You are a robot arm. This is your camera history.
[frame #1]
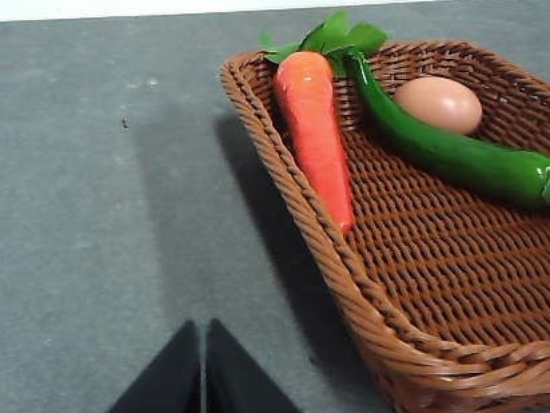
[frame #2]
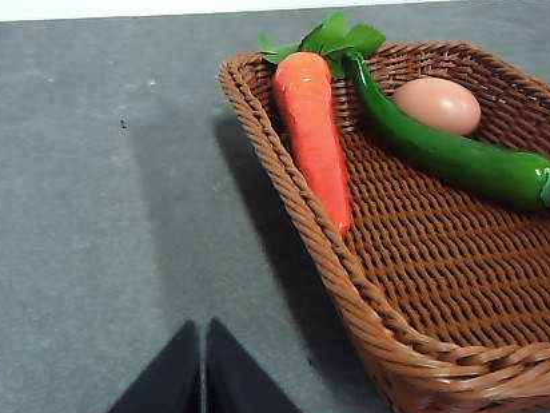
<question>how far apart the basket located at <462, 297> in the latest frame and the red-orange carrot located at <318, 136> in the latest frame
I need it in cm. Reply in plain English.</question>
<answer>About 11.8 cm, straight-line.</answer>
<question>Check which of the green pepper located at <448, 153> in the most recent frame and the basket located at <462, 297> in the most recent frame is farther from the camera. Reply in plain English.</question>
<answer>My answer is the green pepper.</answer>
